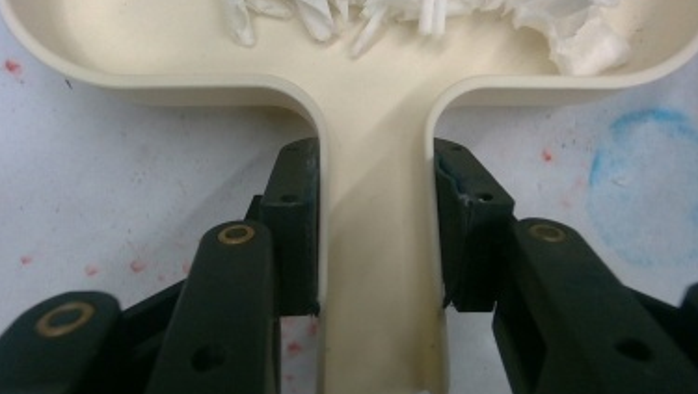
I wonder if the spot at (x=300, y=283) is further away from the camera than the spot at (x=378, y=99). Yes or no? no
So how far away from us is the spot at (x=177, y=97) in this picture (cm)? 9.5 cm
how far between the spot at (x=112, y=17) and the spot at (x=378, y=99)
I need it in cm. 7.2 cm
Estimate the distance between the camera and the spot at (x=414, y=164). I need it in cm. 10.3 cm
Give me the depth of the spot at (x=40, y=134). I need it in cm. 11.5 cm
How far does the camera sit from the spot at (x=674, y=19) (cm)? 10.6 cm
